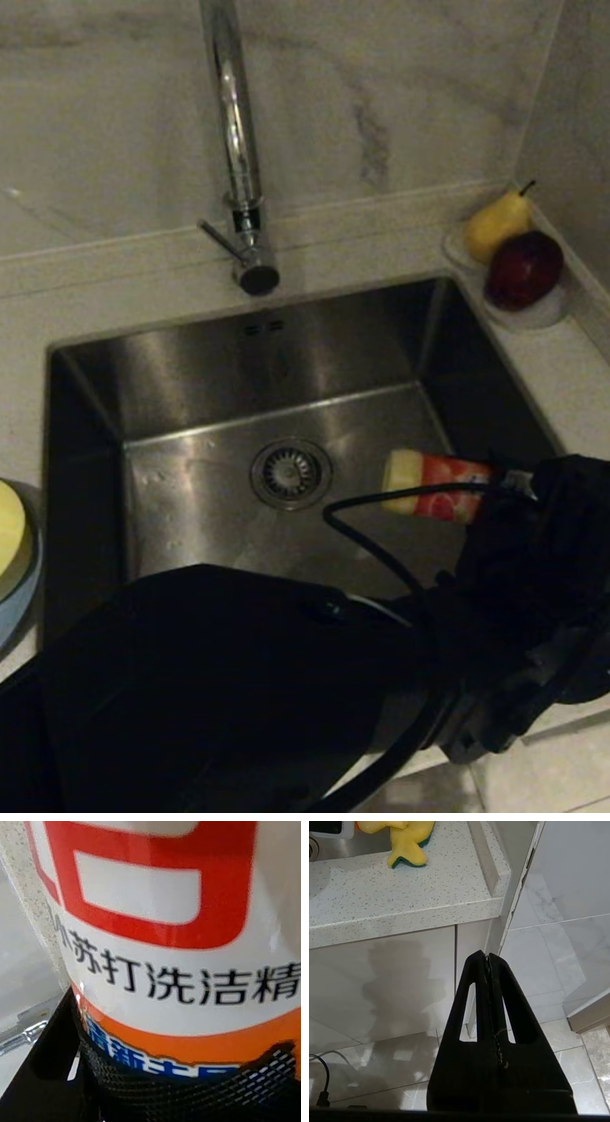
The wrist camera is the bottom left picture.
**What is the depth value of the spot at (280, 1079)?**
7.5 cm

**Depth to the spot at (58, 987), please.**
50.4 cm

**From the camera, how far is the spot at (47, 988)?**
50.0 cm

**How far off is the spot at (39, 930) from whoever took this picture?**
47.6 cm

**From this vantage point, how far off is the spot at (24, 922)?**
47.6 cm

**how far away is the spot at (47, 988) from the spot at (24, 922)**
8.4 cm

**Estimate the true distance between the spot at (280, 1079) and the spot at (58, 987).**
45.0 cm

